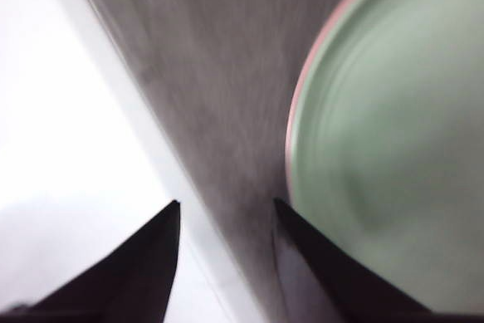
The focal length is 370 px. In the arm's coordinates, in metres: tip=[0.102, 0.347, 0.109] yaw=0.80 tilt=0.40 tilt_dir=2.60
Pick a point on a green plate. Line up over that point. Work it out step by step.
Green plate: pixel (385, 136)
Going straight down, the gripper lands at: (240, 176)
Offset right in the picture ≈ 0.079 m
Offset up in the picture ≈ 0.025 m
Picture right, in the arm's axes = (cos(yaw), sin(yaw)) = (cos(0.80), sin(0.80)) = (0.697, 0.717)
Picture up, in the arm's axes = (-sin(yaw), cos(yaw)) = (-0.717, 0.697)
Move = offset right × picture right + offset up × picture up = 0.079 × (0.697, 0.717) + 0.025 × (-0.717, 0.697) = (0.037, 0.074) m
Target = tip + move = (0.102, 0.347) + (0.037, 0.074) = (0.139, 0.421) m
Length of the move = √(0.037² + 0.074²) = 0.083 m
Lined up to begin with (within 0.02 m)? 0.083 ≥ 0.02, so no
